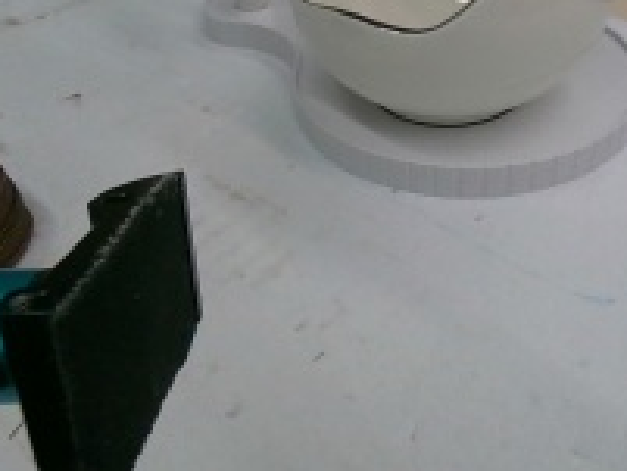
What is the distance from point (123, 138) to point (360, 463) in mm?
207

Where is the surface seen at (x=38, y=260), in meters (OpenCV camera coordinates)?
(-0.105, 0.010, 0.275)

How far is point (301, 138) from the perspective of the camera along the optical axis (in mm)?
318

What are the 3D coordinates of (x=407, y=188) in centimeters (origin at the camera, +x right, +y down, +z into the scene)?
(3.9, -1.9, 27.9)

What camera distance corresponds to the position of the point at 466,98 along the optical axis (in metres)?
0.257

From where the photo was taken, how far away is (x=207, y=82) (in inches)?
14.36

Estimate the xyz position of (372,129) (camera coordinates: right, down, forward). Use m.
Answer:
(0.026, -0.046, 0.293)

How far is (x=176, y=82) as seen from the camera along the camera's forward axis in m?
0.370

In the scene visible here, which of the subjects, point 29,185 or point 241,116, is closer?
point 29,185

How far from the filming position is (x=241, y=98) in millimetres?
350

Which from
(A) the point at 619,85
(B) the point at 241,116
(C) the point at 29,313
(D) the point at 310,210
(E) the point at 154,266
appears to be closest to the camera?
(C) the point at 29,313

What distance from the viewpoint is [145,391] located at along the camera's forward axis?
93 millimetres

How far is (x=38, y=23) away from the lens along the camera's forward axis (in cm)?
44.4

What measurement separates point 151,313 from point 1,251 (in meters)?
0.191

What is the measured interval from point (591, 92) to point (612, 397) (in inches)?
6.21

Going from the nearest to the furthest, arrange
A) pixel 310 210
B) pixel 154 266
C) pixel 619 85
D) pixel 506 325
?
pixel 154 266 < pixel 506 325 < pixel 310 210 < pixel 619 85

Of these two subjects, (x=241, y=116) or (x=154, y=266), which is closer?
(x=154, y=266)

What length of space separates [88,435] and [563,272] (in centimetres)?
19.5

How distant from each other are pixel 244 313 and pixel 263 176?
0.079 m

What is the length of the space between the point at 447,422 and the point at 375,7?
20.5cm

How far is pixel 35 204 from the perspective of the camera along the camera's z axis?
30.2 centimetres

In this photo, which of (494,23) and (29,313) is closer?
(29,313)

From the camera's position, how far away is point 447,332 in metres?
0.223
